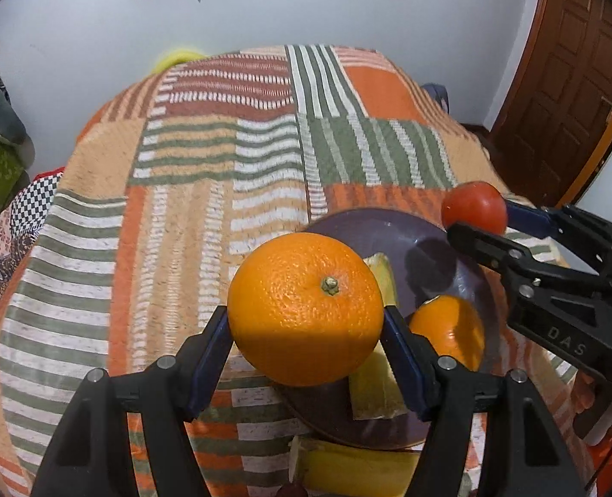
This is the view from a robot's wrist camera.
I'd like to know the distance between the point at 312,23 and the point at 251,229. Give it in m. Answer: 1.109 metres
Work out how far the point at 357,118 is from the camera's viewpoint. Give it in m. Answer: 0.322 metres
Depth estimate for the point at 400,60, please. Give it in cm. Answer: 105.9 centimetres
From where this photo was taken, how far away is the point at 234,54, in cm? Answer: 35.6 centimetres
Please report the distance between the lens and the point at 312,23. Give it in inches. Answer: 32.2 inches
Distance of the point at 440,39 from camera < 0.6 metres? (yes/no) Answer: No
